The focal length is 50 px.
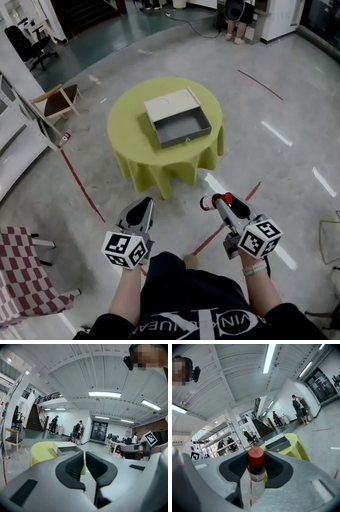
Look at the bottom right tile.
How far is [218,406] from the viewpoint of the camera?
6.572ft

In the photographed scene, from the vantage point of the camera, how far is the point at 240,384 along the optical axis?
155.4cm

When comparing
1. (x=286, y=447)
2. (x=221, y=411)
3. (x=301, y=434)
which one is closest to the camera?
(x=286, y=447)

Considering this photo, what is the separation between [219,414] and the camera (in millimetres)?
2216

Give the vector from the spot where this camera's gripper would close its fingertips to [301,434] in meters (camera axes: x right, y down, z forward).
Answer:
(1.812, 0.225, 1.424)

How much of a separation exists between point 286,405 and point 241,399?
10.350 feet

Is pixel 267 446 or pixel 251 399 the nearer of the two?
pixel 267 446

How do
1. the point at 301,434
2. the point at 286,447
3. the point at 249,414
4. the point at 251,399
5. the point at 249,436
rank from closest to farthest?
the point at 286,447 → the point at 301,434 → the point at 251,399 → the point at 249,436 → the point at 249,414

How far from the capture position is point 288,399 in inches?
107.62

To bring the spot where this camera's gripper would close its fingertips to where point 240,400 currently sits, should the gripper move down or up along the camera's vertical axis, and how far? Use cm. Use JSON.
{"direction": "up", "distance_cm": 147.8}

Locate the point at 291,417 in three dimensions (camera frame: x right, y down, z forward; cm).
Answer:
(269.7, -81.9, 318.1)

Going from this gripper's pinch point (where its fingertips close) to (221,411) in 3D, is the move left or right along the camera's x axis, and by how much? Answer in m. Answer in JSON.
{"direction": "left", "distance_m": 1.786}

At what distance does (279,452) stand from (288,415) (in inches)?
157.91

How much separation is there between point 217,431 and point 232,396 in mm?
1807

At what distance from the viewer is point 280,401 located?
341.1 cm

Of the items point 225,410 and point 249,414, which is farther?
point 249,414

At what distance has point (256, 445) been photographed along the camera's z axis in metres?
2.638

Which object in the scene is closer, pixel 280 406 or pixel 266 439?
pixel 266 439

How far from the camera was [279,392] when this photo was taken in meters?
3.068

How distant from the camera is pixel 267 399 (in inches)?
128.00

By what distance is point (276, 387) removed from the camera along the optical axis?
2.595 metres

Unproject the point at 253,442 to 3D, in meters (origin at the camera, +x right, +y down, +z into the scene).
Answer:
(-0.179, 1.073, 3.475)

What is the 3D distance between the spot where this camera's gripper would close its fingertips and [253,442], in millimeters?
3637

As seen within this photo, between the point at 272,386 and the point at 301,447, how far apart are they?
347.5cm

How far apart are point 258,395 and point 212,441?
123.85 inches

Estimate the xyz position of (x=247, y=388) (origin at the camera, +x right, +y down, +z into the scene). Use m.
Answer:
(-0.384, -1.847, 1.932)

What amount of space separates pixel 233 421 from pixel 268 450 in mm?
2182
